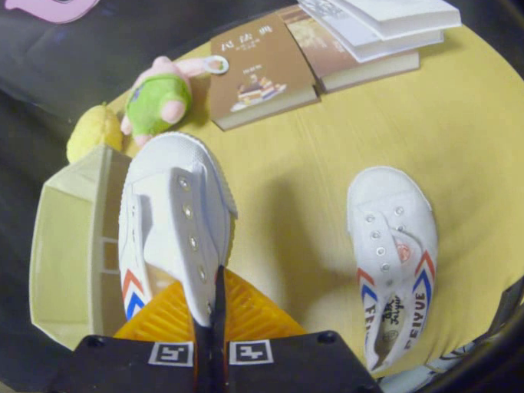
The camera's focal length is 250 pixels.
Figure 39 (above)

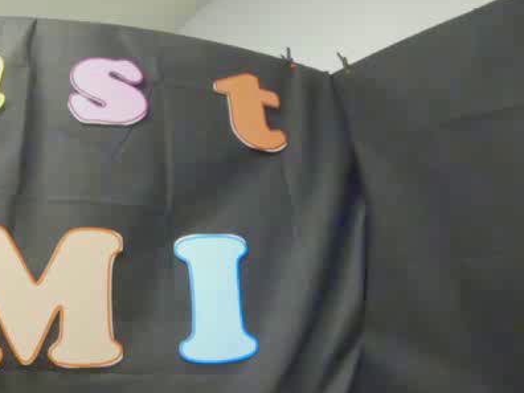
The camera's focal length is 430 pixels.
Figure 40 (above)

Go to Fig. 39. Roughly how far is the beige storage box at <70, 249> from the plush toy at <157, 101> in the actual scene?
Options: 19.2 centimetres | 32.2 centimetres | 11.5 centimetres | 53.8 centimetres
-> 32.2 centimetres
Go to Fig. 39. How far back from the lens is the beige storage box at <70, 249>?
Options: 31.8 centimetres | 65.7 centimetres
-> 31.8 centimetres
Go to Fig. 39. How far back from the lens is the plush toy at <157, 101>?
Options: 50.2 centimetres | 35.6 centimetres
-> 35.6 centimetres
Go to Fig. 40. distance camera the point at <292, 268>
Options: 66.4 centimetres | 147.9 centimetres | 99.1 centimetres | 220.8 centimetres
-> 99.1 centimetres
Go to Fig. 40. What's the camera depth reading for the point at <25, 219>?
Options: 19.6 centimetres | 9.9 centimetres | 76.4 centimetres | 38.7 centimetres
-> 76.4 centimetres
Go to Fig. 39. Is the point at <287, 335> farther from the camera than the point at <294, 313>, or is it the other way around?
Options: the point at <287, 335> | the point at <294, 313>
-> the point at <294, 313>
